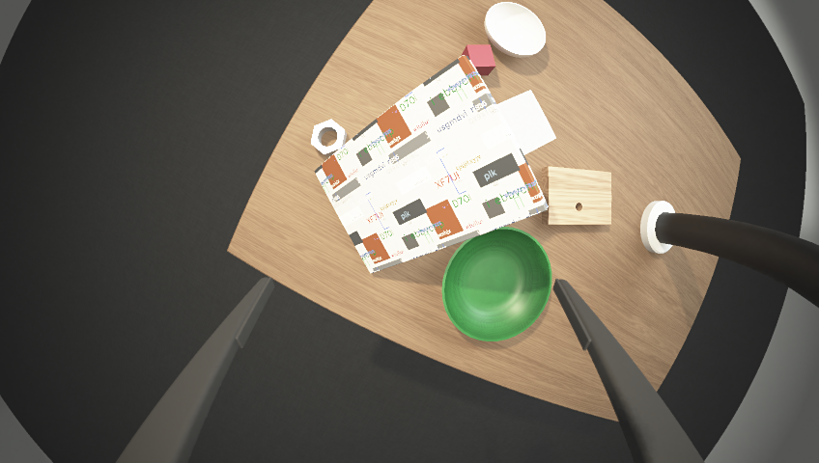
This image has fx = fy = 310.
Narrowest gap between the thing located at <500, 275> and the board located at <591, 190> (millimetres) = 35
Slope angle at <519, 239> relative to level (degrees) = 52
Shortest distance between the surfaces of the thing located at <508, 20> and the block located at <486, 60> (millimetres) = 11
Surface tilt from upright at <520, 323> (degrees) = 35
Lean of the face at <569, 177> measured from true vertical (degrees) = 90
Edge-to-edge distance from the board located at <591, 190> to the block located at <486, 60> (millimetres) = 147
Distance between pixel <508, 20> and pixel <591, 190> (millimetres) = 277
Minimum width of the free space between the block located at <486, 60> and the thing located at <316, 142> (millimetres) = 176
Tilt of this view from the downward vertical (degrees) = 7
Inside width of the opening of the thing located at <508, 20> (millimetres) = 88
